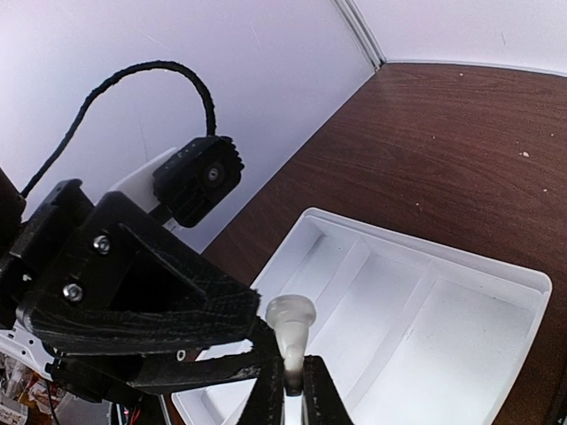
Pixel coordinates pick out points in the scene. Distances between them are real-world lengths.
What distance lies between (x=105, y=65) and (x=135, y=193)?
0.384 m

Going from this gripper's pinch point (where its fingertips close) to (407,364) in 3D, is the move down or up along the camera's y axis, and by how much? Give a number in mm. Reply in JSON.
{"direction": "down", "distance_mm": 73}

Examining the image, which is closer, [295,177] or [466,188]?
[466,188]

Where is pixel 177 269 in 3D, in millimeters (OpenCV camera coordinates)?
(-35, 19, 90)

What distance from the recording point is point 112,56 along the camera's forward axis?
1.245 feet

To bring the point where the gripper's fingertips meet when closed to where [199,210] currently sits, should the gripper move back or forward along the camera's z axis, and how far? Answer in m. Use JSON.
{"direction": "forward", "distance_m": 0.075}

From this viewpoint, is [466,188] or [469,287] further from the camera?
[466,188]

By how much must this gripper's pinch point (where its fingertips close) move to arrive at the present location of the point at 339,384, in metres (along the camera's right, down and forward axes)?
(0.045, 0.101, 0.143)

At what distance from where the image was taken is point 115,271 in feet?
0.318

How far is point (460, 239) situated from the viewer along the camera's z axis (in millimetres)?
257

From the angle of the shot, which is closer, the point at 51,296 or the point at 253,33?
the point at 51,296

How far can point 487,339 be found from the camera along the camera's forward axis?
0.184 metres

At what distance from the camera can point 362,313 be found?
0.269 m

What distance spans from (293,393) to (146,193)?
0.122 metres

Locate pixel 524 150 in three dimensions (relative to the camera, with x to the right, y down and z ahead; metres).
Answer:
(0.264, -0.067, 0.260)

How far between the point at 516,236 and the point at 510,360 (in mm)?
113

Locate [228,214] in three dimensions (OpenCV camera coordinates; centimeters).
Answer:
(-10.7, 0.8, 53.3)

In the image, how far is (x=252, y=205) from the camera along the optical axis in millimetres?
511

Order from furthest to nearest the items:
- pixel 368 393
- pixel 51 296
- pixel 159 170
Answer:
1. pixel 368 393
2. pixel 159 170
3. pixel 51 296

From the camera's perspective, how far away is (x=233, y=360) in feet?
0.347

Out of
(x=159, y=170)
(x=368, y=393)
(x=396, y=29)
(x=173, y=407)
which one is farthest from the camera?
(x=396, y=29)

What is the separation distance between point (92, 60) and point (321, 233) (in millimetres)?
438

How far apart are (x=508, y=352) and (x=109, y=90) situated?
0.589 m

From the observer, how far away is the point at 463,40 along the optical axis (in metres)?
0.400

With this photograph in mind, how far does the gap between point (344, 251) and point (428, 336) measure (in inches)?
5.42

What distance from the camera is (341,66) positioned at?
59.0 cm

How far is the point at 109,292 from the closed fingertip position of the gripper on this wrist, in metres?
0.071
